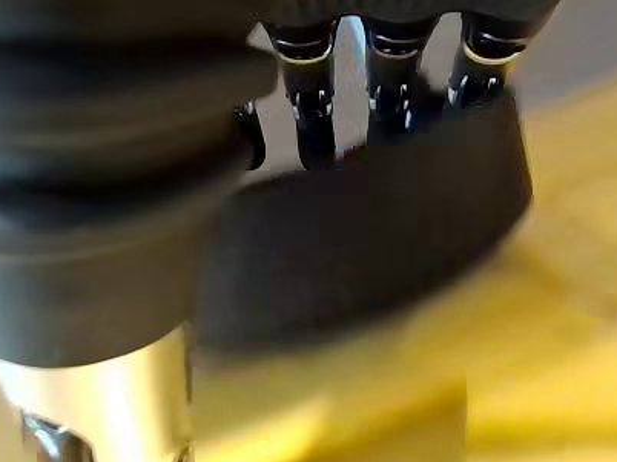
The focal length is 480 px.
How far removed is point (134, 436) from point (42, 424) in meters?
0.012

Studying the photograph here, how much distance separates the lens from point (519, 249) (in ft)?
0.497

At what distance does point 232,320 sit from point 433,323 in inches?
2.24

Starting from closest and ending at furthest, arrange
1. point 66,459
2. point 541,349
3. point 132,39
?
point 132,39
point 66,459
point 541,349

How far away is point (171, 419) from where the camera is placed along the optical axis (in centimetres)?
7.4

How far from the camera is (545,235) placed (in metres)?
0.153

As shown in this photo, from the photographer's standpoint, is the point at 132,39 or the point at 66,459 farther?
the point at 66,459

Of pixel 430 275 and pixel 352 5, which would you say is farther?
pixel 430 275

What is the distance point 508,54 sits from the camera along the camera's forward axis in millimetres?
123

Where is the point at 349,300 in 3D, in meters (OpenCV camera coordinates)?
(0.011, 0.019, 0.133)

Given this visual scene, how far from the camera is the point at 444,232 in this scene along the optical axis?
5.06 inches

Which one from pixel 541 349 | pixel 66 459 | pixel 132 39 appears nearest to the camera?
pixel 132 39

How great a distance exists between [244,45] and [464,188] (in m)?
0.084

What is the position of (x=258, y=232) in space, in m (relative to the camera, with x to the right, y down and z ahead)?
(-0.013, 0.000, 0.127)

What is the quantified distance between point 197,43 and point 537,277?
123mm

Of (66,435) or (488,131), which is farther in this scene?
(488,131)

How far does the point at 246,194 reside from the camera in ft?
0.408

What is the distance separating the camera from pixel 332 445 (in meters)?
0.114

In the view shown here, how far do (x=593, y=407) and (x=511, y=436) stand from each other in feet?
0.064

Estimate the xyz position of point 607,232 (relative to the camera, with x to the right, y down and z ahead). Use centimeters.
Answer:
(9.4, 0.0, 14.6)

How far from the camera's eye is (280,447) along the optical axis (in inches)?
4.57

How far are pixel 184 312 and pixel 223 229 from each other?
6.2 centimetres

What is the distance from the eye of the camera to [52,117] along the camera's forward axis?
0.045 metres
